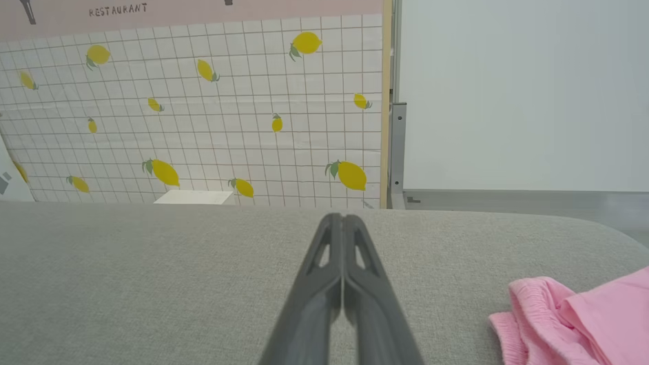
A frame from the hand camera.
The gathered waistband seen at column 530, row 348 sits 0.22 m from the camera.
As far as I can tell, the spot at pixel column 247, row 67 is 0.91 m from the camera.
Between the spot at pixel column 417, row 8 and the spot at pixel column 47, row 313, the one more in the foreground is the spot at pixel column 47, row 313.
The range from the camera to the spot at pixel column 530, row 290 is 0.25 m.
The depth gap between the spot at pixel column 607, row 299 and the farther spot at pixel column 406, row 175 is 0.88 m.
Relative to the camera, the spot at pixel column 170, row 165 sits at a depth of 1.08 m.
